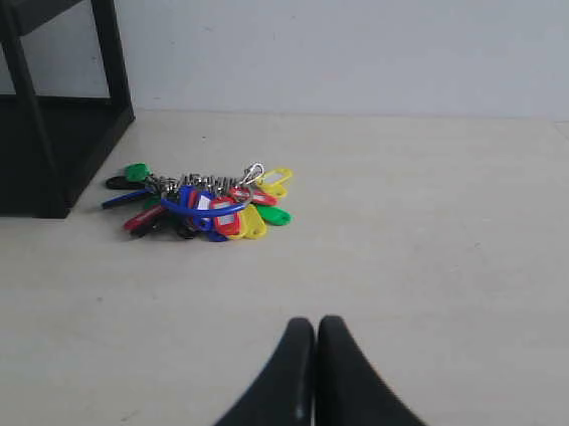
Operator: How far off are the gripper fingertips from the black rack at [47, 166]?
Robot: I'd put it at 0.388 m.
